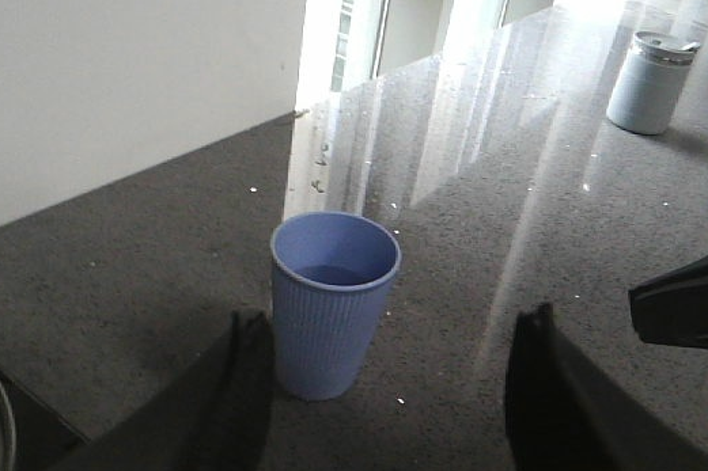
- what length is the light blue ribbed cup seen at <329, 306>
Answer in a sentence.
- The actual length of the light blue ribbed cup seen at <329, 306> is close to 5 inches.
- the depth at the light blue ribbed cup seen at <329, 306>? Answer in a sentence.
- From the look of it, the light blue ribbed cup seen at <329, 306> is 15 inches from the camera.
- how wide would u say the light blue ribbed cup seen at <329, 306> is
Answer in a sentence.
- The physical width of the light blue ribbed cup seen at <329, 306> comes out to 3 inches.
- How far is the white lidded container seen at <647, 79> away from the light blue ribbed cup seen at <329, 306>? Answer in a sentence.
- The real-world distance between the white lidded container seen at <647, 79> and the light blue ribbed cup seen at <329, 306> is approximately 27 inches.
